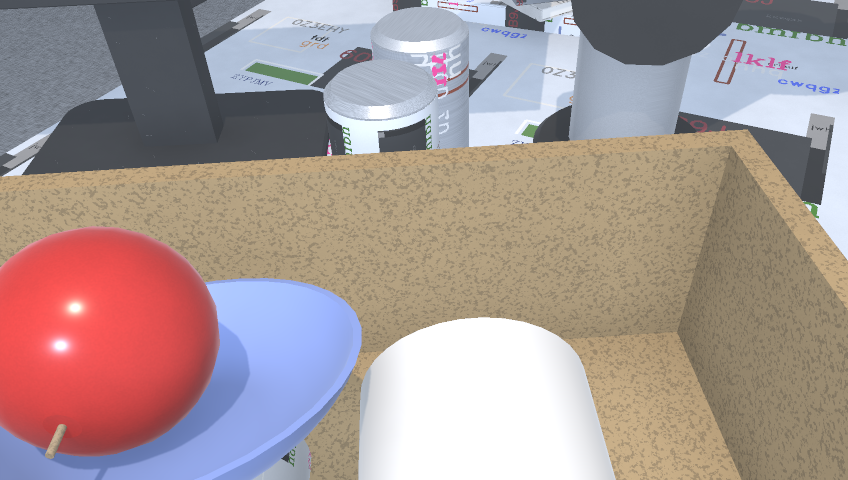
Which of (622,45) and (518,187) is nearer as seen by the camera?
(518,187)

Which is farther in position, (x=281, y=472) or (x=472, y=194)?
(x=472, y=194)

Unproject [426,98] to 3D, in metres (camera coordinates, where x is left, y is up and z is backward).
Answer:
(-0.001, 0.063, -0.310)

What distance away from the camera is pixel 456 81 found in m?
0.371

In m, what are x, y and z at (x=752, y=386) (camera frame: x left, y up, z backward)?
(-0.136, -0.061, -0.287)

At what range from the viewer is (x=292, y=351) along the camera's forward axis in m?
0.274

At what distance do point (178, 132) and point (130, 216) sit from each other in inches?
9.08

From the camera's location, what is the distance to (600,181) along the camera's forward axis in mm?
300

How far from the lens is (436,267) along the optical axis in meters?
0.329

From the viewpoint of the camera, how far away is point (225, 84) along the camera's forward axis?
2.008ft

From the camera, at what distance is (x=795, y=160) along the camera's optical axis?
0.489 m

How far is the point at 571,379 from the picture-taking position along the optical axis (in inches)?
9.33

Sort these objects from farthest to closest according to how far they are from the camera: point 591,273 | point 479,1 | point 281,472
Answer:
1. point 479,1
2. point 591,273
3. point 281,472

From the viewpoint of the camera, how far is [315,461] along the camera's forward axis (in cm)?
31.8

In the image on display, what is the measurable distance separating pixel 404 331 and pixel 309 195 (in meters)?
0.097

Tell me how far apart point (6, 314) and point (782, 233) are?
26.0 centimetres

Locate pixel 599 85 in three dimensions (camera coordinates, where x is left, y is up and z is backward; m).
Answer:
(-0.103, 0.090, -0.405)

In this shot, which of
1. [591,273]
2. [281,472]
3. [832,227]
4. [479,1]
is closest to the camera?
[281,472]

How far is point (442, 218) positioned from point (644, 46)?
0.501 ft

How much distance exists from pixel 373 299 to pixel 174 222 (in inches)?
3.92

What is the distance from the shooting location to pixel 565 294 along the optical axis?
1.132 ft

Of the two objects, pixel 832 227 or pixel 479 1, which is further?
pixel 479 1

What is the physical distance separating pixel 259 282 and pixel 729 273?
0.203 m
